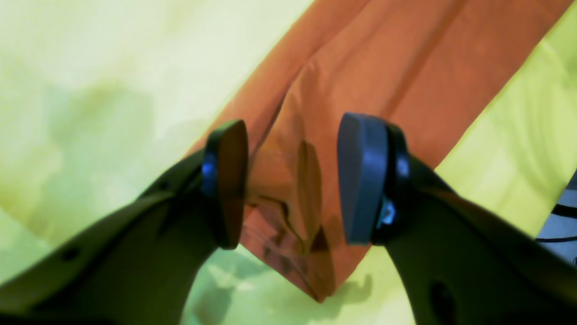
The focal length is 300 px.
(1) Depth comparison between the surface at x=96, y=30 and the T-shirt at x=411, y=38: which is farther? Return JSON.
Solution: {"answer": "T-shirt at x=411, y=38"}
(2) So how far away from us is the surface at x=79, y=69 in this picture, in inches? Return JSON.
Solution: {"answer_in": 6.0}
(3) How far are the T-shirt at x=411, y=38 and the surface at x=400, y=216 from each other, in inches? Return JSON.
Solution: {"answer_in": 5.9}
(4) What distance separates the surface at x=96, y=30 from the surface at x=6, y=159, in inches? Return JSON.
Solution: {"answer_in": 2.9}
(5) If I'm looking through this camera, how far away is the surface at x=171, y=294, in inches? Return JSON.
Solution: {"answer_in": 3.3}
(6) I want to know how far the surface at x=6, y=159 is from the camera. In inches, please. Return JSON.
Solution: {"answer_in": 5.8}
